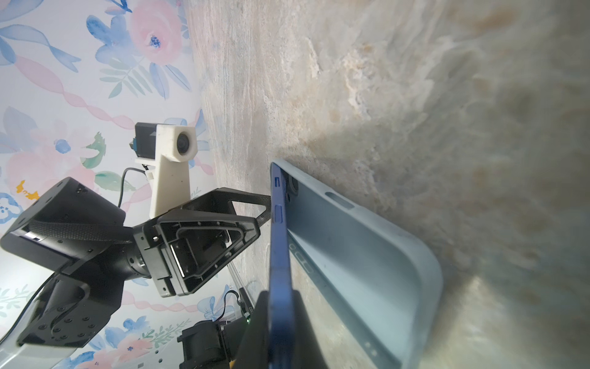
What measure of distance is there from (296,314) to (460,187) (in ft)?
0.24

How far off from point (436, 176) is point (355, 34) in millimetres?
72

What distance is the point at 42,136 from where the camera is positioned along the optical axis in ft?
1.55

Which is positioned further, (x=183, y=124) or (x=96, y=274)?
(x=183, y=124)

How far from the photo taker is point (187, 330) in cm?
40.3

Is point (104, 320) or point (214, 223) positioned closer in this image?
point (214, 223)

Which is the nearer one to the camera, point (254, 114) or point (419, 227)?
point (419, 227)

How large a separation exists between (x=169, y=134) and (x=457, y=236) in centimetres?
20.6

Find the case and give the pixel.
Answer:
(351, 249)

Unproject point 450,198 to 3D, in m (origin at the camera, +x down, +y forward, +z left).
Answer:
(0.005, 0.077, -0.064)

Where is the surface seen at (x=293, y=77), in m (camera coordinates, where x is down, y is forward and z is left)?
(-0.074, 0.152, -0.010)

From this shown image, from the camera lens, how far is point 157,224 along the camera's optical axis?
0.16 m

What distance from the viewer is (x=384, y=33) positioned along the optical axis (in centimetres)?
8.7

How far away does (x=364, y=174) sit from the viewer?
11.0 cm

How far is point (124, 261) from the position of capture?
217mm

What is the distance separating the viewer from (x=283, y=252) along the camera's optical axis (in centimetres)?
8.8

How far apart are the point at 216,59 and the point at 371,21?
0.31m

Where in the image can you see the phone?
(279, 239)

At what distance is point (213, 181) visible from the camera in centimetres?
66.5
